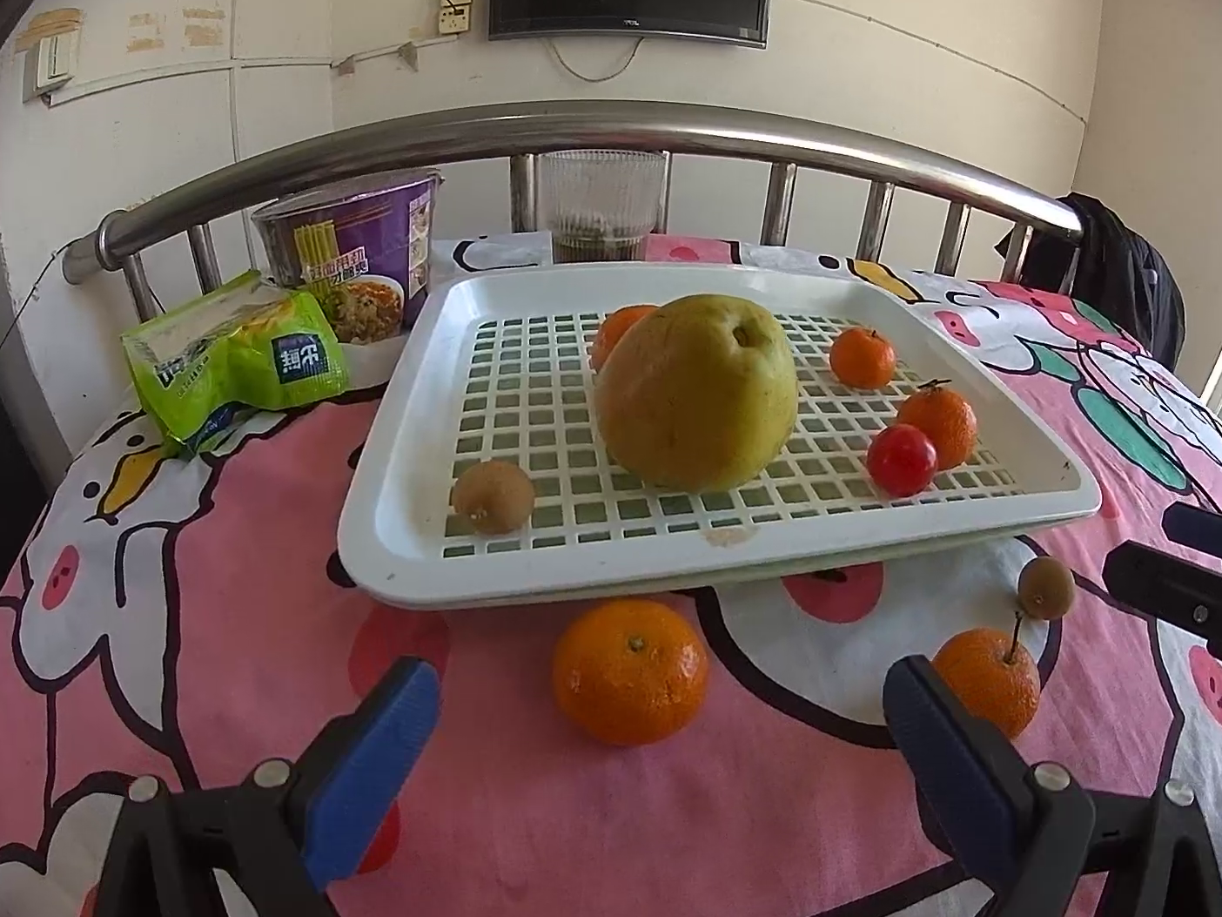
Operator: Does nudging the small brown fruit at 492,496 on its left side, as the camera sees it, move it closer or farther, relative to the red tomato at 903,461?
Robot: Closer.
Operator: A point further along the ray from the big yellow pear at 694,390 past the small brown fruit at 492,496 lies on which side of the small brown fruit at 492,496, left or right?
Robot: Left.
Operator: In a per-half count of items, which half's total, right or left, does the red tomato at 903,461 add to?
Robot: Right.
